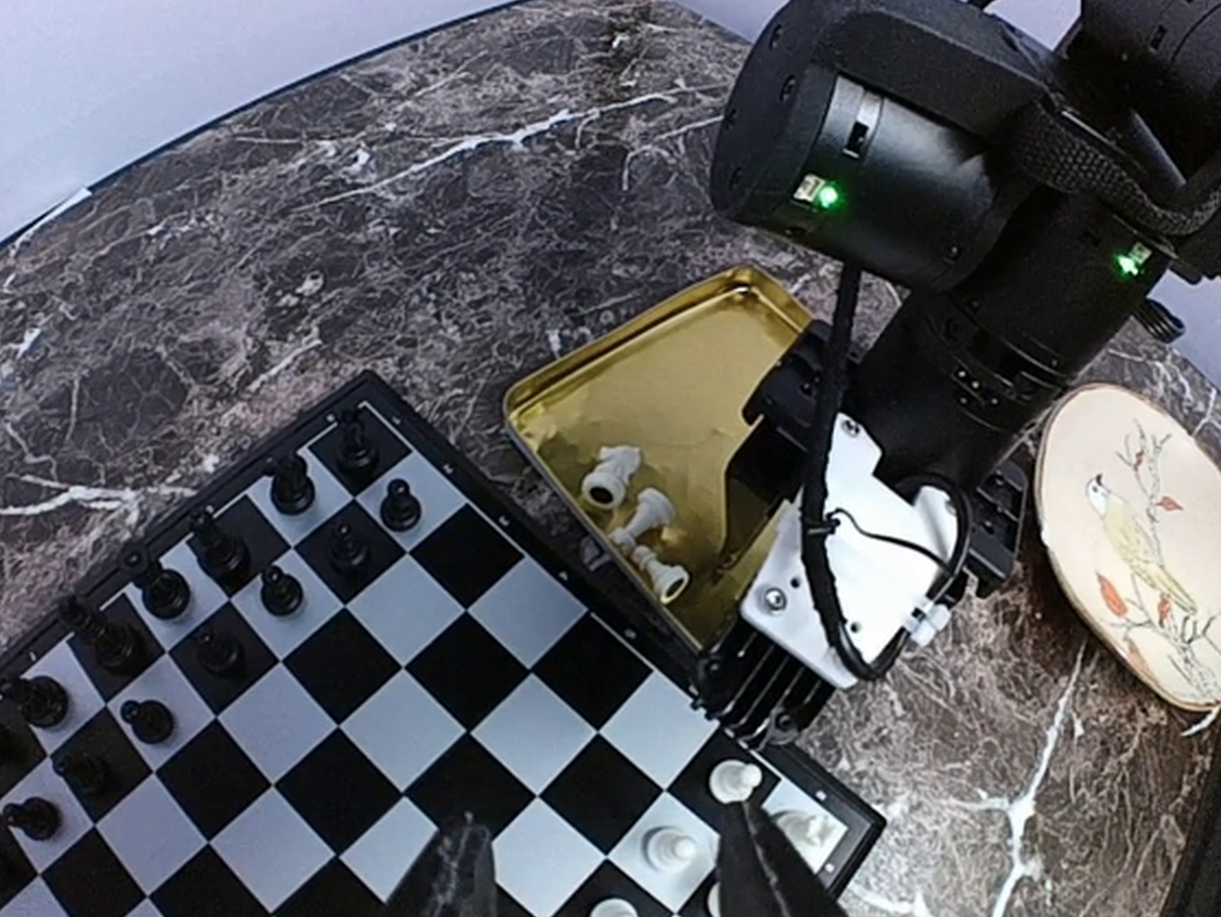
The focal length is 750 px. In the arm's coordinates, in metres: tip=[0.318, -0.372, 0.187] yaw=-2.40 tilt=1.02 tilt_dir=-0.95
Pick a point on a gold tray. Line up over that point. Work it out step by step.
Gold tray: pixel (664, 384)
Spot straight below the gripper: (514, 872)
Error right in the image ≈ 0.063 m
Error up in the image ≈ 0.215 m
Image right, in the arm's axes = (cos(yaw), sin(yaw)) = (cos(-2.40), sin(-2.40)) = (-0.737, -0.675)
Image up, in the arm's axes = (-sin(yaw), cos(yaw)) = (0.675, -0.737)
Move = error right * image right + error up * image up = 0.063 * (-0.737, -0.675) + 0.215 * (0.675, -0.737) = (0.099, -0.201) m
New position = tip + move = (0.318, -0.372) + (0.099, -0.201) = (0.417, -0.573) m
Length of the move = sqrt(0.099^2 + (-0.201)^2) = 0.224 m
Lined up already (within 0.02 m)? 0.224 >= 0.02, so no
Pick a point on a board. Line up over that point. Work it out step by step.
Board: pixel (449, 679)
Spot straight below the gripper: (514, 872)
Error right in the image ≈ -0.026 m
Error up in the image ≈ 0.067 m
Image right, in the arm's axes = (cos(yaw), sin(yaw)) = (cos(-2.40), sin(-2.40)) = (-0.737, -0.675)
Image up, in the arm's axes = (-sin(yaw), cos(yaw)) = (0.675, -0.737)
Move = error right * image right + error up * image up = -0.026 * (-0.737, -0.675) + 0.067 * (0.675, -0.737) = (0.064, -0.032) m
New position = tip + move = (0.318, -0.372) + (0.064, -0.032) = (0.382, -0.404) m
Length of the move = sqrt(0.064^2 + (-0.032)^2) = 0.072 m
Lined up already (within 0.02 m)? 0.072 >= 0.02, so no
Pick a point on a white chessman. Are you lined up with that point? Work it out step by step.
White chessman: pixel (605, 482)
Spot straight below the gripper: (514, 872)
Error right in the image ≈ 0.031 m
Error up in the image ≈ 0.151 m
Image right, in the arm's axes = (cos(yaw), sin(yaw)) = (cos(-2.40), sin(-2.40)) = (-0.737, -0.675)
Image up, in the arm's axes = (-sin(yaw), cos(yaw)) = (0.675, -0.737)
Move = error right * image right + error up * image up = 0.031 * (-0.737, -0.675) + 0.151 * (0.675, -0.737) = (0.079, -0.132) m
New position = tip + move = (0.318, -0.372) + (0.079, -0.132) = (0.397, -0.504) m
Length of the move = sqrt(0.079^2 + (-0.132)^2) = 0.154 m
Lined up (within 0.02 m)? 0.154 >= 0.02, so no
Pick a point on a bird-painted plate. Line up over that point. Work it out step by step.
Bird-painted plate: pixel (1145, 521)
Spot straight below the gripper: (514, 872)
Error right in the image ≈ 0.351 m
Error up in the image ≈ 0.149 m
Image right, in the arm's axes = (cos(yaw), sin(yaw)) = (cos(-2.40), sin(-2.40)) = (-0.737, -0.675)
Image up, in the arm's axes = (-sin(yaw), cos(yaw)) = (0.675, -0.737)
Move = error right * image right + error up * image up = 0.351 * (-0.737, -0.675) + 0.149 * (0.675, -0.737) = (-0.158, -0.347) m
New position = tip + move = (0.318, -0.372) + (-0.158, -0.347) = (0.160, -0.719) m
Length of the move = sqrt((-0.158)^2 + (-0.347)^2) = 0.381 m
Lined up already (within 0.02 m)? 0.381 >= 0.02, so no
